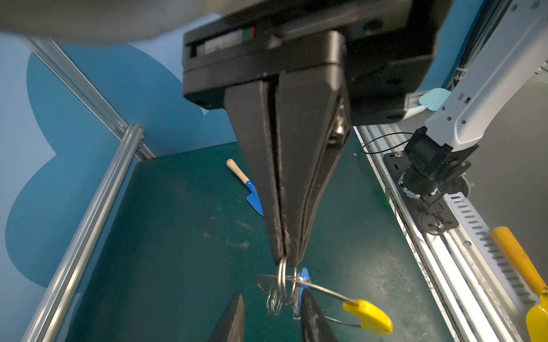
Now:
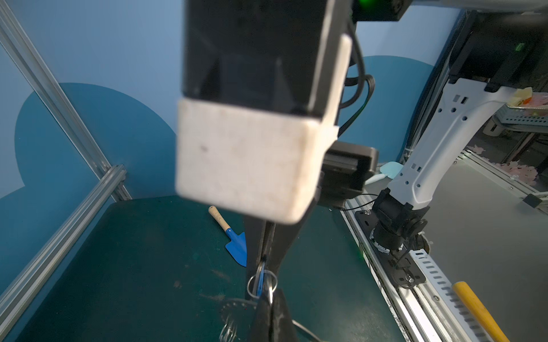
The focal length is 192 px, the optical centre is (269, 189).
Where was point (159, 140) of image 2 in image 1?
[166, 94]
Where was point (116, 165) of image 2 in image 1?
[132, 124]
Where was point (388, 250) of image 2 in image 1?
[418, 196]
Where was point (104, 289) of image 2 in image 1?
[145, 239]
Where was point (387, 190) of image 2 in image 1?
[423, 129]
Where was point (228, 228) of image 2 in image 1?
[247, 181]
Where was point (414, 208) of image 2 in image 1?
[455, 149]
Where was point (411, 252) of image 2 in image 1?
[446, 196]
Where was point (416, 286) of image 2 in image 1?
[446, 232]
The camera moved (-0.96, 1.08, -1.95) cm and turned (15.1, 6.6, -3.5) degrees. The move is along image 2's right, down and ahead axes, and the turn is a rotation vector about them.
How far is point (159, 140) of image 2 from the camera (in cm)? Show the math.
Same point in image 1: (166, 94)
Lens distortion: small
Without the rotation = (166, 94) rotated by (-15.1, -6.6, 3.5) degrees = (152, 140)
Parallax in x = 152 - 159 = -7 px, too small to triangulate
Depth by eye ≈ 54.9 cm
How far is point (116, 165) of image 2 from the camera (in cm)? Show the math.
Same point in image 1: (132, 124)
Lens distortion: small
Without the rotation = (132, 124) rotated by (-15.1, -6.6, 3.5) degrees = (108, 165)
Parallax in x = 108 - 116 = -8 px, too small to triangulate
Depth by eye ≈ 57.9 cm
